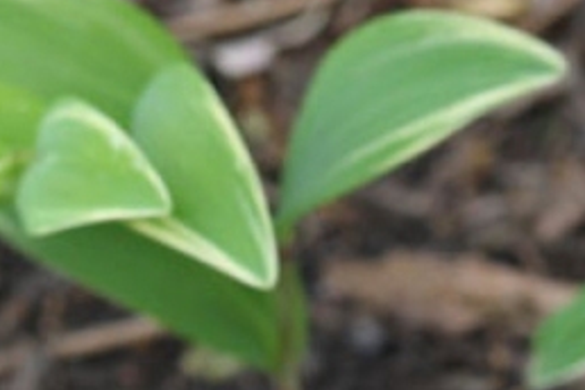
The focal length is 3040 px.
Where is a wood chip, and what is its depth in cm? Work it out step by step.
Location: (447, 291)
Endpoints: (325, 280), (565, 302)
Size in pixels = √((565 − 325)² + (302 − 280)²) = 241 px
Actual size ≈ 5.1 cm
Depth = focal length × actual size ÷ size in pixels = 3040 × 5.1 ÷ 241 = 64.3 cm
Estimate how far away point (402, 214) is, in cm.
66.2
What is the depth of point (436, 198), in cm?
66.4
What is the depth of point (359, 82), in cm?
51.5
